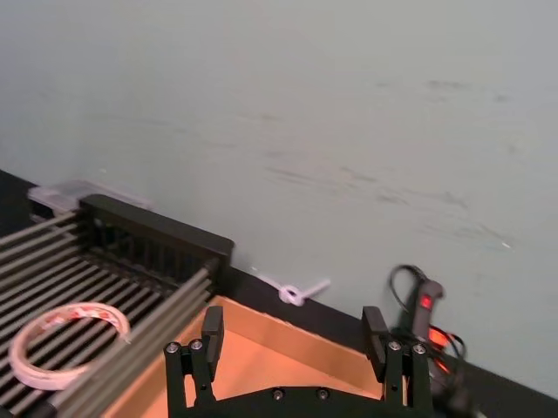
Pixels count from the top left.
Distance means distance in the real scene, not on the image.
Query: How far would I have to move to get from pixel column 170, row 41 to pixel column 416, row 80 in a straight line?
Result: ~0.296 m
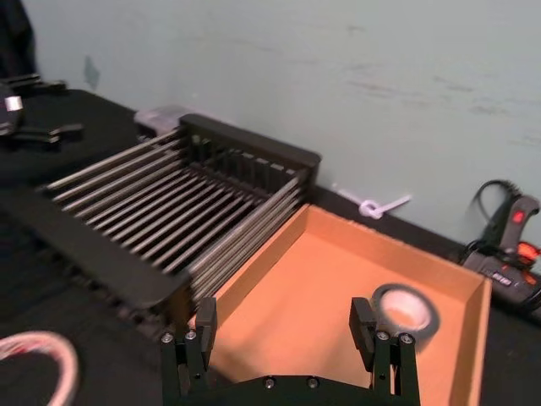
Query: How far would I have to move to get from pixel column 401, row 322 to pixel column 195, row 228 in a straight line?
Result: ~0.250 m
